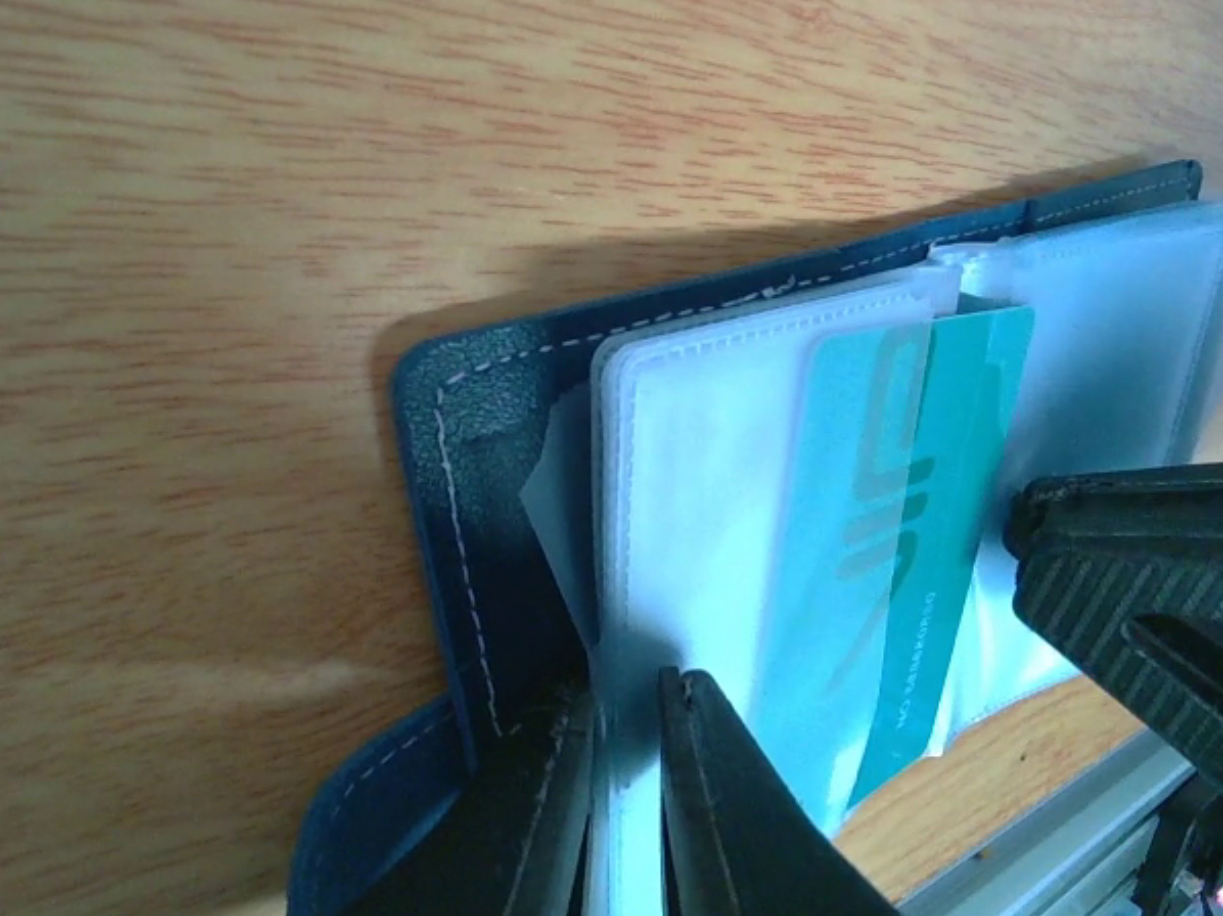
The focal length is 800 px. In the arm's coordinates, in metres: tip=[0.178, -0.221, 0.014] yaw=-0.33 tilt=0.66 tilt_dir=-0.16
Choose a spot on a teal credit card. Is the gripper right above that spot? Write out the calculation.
Teal credit card: pixel (907, 405)
Where the gripper would land: (626, 715)
Offset right in the image ~ 0.044 m
Offset up in the image ~ 0.032 m
Image right, in the arm's axes = (cos(yaw), sin(yaw)) = (cos(-0.33), sin(-0.33)) = (0.946, -0.324)
Image up, in the arm's axes = (-sin(yaw), cos(yaw)) = (0.324, 0.946)
Move = offset right * image right + offset up * image up = 0.044 * (0.946, -0.324) + 0.032 * (0.324, 0.946) = (0.052, 0.016) m
Goal = tip + move = (0.178, -0.221) + (0.052, 0.016) = (0.230, -0.205) m
Distance to move = sqrt(0.052**2 + 0.016**2) = 0.054 m
Lined up (within 0.02 m)? 0.054 >= 0.02, so no
